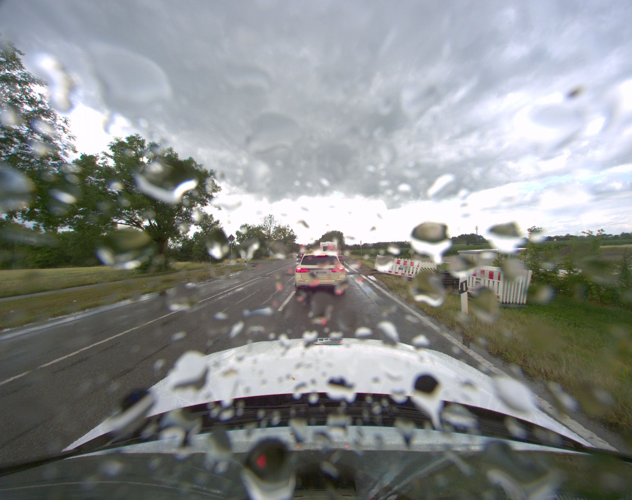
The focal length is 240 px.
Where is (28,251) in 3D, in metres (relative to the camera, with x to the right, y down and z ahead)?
(-74.22, 0.65, 60.22)

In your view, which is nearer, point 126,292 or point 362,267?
point 126,292

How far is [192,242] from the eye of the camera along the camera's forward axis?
6984 centimetres

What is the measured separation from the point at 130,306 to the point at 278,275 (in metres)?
8.28

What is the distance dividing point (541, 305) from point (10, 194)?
77.1ft

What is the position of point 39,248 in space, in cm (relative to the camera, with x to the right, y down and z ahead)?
(-7419, 7, 6246)

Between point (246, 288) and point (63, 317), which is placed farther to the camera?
point (246, 288)

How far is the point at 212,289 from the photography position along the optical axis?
988 cm

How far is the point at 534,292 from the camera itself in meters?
7.87

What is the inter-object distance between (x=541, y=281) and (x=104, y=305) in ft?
48.9

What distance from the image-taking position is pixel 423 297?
694cm

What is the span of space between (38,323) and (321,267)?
302 inches

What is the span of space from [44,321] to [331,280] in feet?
26.2

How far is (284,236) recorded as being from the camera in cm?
7883

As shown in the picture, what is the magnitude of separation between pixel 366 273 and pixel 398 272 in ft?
6.72

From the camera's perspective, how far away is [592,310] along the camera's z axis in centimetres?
601

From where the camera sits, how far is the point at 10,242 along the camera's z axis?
60160 millimetres

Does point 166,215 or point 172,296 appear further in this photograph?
point 166,215

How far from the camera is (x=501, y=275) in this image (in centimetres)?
712

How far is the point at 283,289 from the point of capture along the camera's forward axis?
373 inches

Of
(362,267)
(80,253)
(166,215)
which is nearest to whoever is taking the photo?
(362,267)

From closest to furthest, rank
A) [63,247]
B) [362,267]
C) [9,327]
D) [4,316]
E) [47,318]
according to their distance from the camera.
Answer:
1. [9,327]
2. [47,318]
3. [4,316]
4. [362,267]
5. [63,247]

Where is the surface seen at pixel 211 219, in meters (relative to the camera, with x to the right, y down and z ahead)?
(-12.76, -3.39, 27.66)
